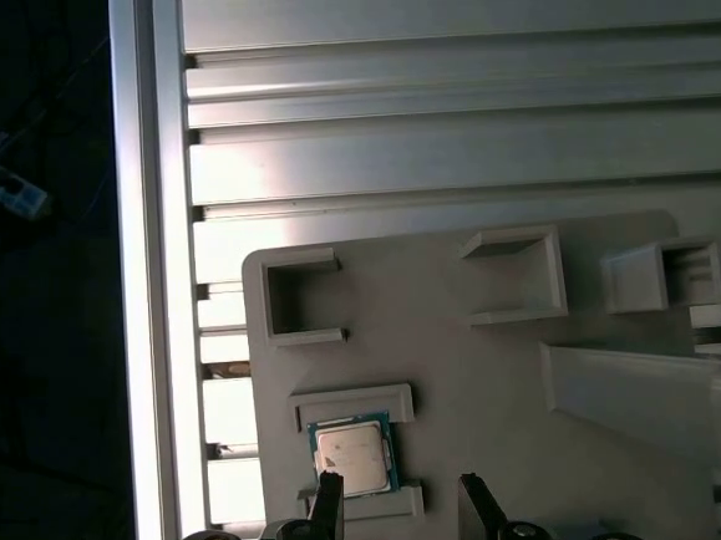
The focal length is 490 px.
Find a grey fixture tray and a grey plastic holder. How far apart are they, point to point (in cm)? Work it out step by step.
Grey fixture tray: at (405, 297), depth ≈ 24.1 cm
Grey plastic holder: at (661, 288), depth ≈ 20.4 cm
Gap across the image ≈ 10.4 cm
Depth gap = 24.1 - 20.4 = 3.7 cm
Distance = √(gap across the image² + depth gap²) = √(10.4² + 3.7²) = 11.0 cm
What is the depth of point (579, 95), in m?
0.254
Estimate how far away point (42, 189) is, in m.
1.083
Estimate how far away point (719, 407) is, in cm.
11.3
